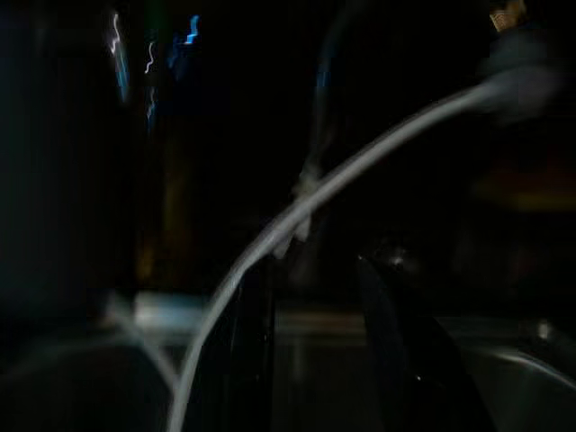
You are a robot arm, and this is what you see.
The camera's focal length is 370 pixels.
- What's the depth of point (x=103, y=316) in this frame? Tell me briefly.
- Along the camera's viewing axis, point (x=103, y=316) is 35.6 centimetres out.
- Guess how far point (x=69, y=282) is from the lens. Tell me briefly.
- Point (x=69, y=282) is at a depth of 32.8 centimetres.
- Is point (x=136, y=338) or point (x=305, y=212) the nearer one? Tell me briefly.
- Comparing how far point (x=136, y=338) and point (x=305, y=212) are from the camera, the nearer is point (x=305, y=212).
- Point (x=57, y=104) or point (x=69, y=329): which one is farther away from the camera? Tell me briefly.
- Of the pair point (x=57, y=104) and point (x=69, y=329), the one farther out is point (x=69, y=329).
- Could you tell me how far apart point (x=69, y=282) and point (x=69, y=329) really are? Tell me briefly.
- Going straight from point (x=69, y=282) to point (x=69, y=329) covers 5.2 centimetres.
